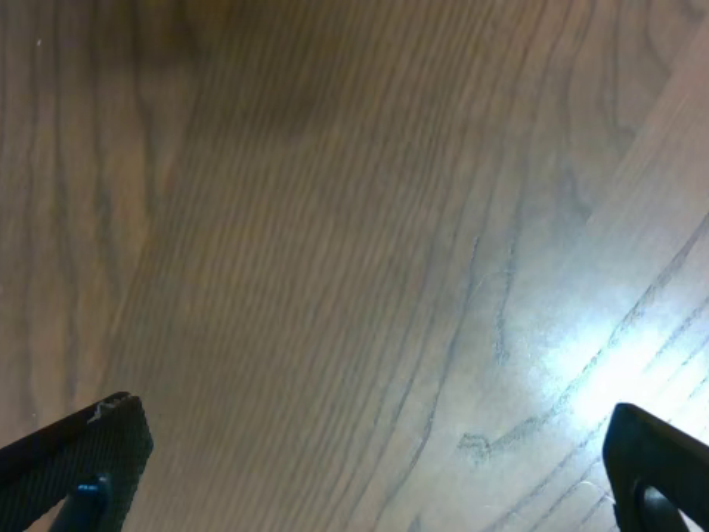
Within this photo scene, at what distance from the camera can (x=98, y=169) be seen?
0.222 metres

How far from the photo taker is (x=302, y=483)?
0.842ft

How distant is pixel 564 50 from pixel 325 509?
0.825 feet

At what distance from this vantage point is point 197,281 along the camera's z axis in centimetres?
23.2

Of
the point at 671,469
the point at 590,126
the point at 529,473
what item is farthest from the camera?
the point at 529,473

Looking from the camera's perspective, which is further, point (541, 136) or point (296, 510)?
point (296, 510)

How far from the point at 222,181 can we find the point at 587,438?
0.711 feet

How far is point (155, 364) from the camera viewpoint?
24.5cm

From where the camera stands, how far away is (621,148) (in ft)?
0.655

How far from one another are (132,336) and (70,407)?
5.8 centimetres

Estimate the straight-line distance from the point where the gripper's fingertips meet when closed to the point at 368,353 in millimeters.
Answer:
139

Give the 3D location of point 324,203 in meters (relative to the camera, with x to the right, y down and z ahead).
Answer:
(-0.013, -0.028, 0.217)

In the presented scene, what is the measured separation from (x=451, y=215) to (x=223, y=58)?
0.391ft

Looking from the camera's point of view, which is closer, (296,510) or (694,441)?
(694,441)

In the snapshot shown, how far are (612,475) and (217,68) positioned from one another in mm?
202

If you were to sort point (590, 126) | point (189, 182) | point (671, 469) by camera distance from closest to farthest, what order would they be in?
point (671, 469) → point (590, 126) → point (189, 182)

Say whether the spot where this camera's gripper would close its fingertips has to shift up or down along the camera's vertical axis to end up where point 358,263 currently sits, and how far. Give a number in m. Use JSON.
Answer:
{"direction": "up", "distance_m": 0.035}

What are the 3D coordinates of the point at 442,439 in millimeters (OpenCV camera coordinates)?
(45, 88, 243)

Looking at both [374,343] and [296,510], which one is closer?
[374,343]

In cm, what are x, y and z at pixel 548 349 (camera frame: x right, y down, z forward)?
(9.3, 4.0, 22.5)

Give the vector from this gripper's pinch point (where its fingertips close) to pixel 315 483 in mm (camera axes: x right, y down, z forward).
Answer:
(-23, 82, 161)

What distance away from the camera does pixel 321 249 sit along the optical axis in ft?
0.730

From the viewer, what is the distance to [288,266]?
8.89 inches

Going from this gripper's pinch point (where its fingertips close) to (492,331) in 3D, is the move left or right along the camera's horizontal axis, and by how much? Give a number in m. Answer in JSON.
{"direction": "right", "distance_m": 0.063}

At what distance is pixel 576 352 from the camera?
0.737 ft

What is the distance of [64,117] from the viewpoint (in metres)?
0.218

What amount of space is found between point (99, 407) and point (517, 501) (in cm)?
23.2
